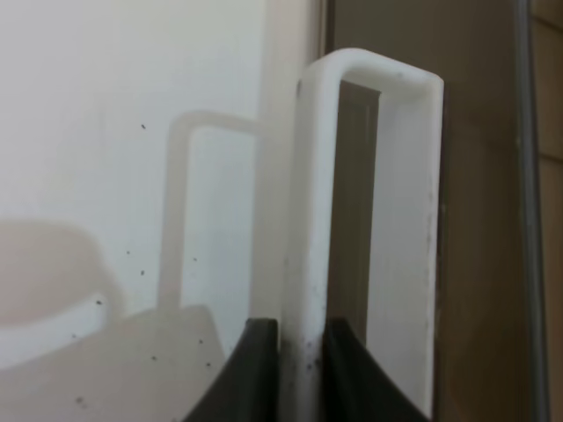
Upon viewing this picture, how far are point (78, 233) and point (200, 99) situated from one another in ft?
0.177

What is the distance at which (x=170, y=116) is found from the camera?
0.157m

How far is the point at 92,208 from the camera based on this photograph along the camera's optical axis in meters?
0.143

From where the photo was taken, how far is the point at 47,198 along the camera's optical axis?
0.137 meters

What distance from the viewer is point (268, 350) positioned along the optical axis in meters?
0.102

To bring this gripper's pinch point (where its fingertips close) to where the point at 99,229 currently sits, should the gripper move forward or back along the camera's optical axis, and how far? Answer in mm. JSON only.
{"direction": "forward", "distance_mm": 24}

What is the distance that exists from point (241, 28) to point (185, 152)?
0.152ft

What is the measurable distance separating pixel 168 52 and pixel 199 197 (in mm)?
44

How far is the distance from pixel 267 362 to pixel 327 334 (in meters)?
0.014

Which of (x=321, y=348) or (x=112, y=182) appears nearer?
(x=321, y=348)

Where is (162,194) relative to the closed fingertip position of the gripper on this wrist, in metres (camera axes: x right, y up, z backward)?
(-0.039, 0.036, -0.034)

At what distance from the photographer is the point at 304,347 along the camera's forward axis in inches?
4.01

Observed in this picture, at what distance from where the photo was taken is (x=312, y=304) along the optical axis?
103 millimetres

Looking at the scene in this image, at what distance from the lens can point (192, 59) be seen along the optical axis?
0.533 ft

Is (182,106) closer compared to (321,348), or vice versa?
(321,348)

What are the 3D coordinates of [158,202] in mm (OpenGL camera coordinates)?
(-35, 3, -153)

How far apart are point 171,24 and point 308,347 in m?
0.107

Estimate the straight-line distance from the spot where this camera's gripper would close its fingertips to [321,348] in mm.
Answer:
17

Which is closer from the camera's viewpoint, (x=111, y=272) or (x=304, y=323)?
(x=304, y=323)

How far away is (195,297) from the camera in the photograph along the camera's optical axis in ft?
0.510

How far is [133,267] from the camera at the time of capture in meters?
0.147

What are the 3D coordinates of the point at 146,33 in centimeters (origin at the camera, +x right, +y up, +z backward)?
(-3.9, 5.3, -15.5)

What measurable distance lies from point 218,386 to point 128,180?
0.255 ft

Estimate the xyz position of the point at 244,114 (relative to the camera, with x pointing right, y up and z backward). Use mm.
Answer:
(-11, 32, -169)
